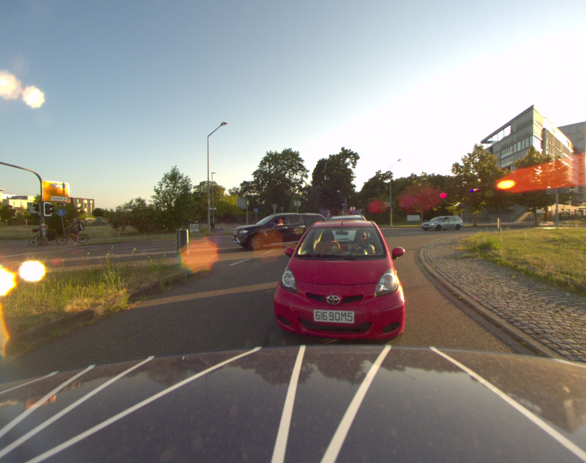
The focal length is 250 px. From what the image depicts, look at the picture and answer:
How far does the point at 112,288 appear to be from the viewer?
5570mm

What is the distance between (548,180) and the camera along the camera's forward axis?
36.0 m

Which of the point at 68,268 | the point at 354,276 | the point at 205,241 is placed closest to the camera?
the point at 354,276

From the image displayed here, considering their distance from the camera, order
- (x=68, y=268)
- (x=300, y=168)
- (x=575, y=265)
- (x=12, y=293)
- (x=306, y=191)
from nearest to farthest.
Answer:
(x=12, y=293)
(x=575, y=265)
(x=68, y=268)
(x=306, y=191)
(x=300, y=168)

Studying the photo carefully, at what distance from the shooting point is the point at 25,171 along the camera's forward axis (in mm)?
17491

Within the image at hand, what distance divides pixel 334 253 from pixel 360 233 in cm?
70

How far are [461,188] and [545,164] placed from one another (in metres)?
12.0

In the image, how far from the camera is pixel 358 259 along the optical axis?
162 inches

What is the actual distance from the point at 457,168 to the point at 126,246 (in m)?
47.6

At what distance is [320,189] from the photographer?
51600 mm

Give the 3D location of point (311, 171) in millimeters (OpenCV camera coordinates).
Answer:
(4897, -15867, 65542)

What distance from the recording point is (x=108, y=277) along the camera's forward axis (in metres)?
6.09

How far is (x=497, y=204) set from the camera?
38.2 meters

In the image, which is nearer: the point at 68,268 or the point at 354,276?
the point at 354,276

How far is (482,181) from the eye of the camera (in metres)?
39.9

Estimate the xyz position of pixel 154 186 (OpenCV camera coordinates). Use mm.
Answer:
(-15627, -5101, 29155)

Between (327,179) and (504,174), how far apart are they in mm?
32167

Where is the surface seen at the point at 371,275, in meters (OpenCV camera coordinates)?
(0.99, 0.55, 3.16)

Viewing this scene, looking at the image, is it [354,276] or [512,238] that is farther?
[512,238]

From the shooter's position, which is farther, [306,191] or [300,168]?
[300,168]

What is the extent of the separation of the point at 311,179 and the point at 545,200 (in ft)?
148

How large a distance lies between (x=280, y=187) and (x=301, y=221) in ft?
180

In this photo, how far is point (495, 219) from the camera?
57.6 meters
